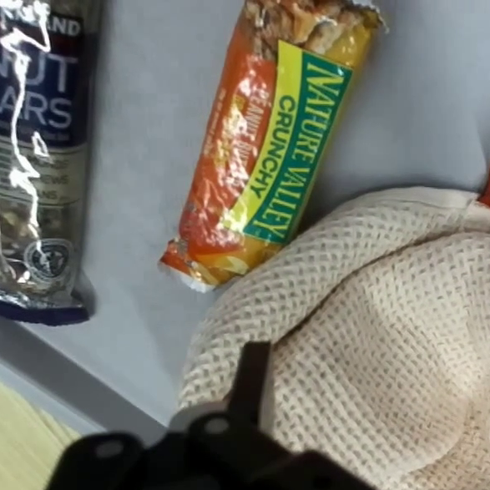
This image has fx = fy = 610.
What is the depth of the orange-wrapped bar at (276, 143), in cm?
20.5
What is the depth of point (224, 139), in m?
0.205
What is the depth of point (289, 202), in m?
0.214
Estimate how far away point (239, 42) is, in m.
0.194
